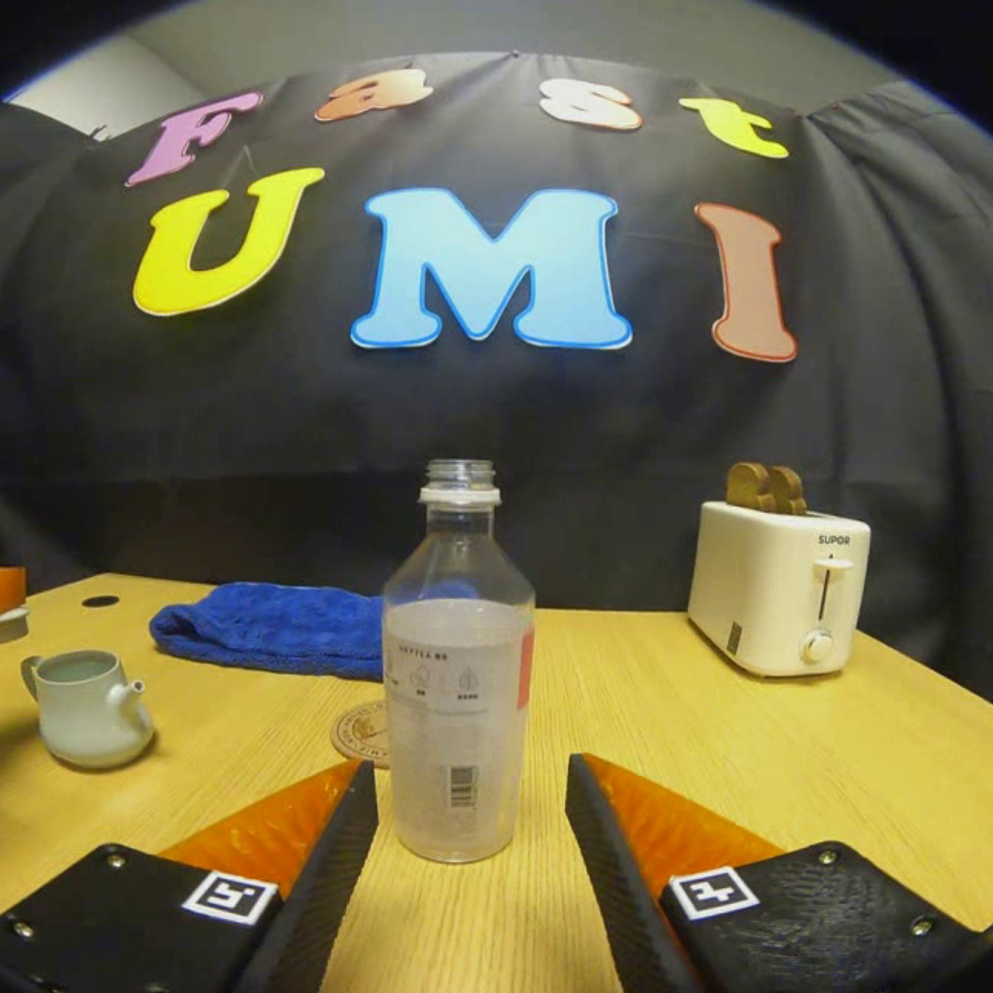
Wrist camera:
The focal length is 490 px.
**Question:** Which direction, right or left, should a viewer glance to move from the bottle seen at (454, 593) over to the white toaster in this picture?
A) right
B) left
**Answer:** A

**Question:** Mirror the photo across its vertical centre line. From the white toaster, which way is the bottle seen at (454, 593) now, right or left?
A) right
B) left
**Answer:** A

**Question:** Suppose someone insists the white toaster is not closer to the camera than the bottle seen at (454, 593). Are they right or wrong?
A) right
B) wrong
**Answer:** A

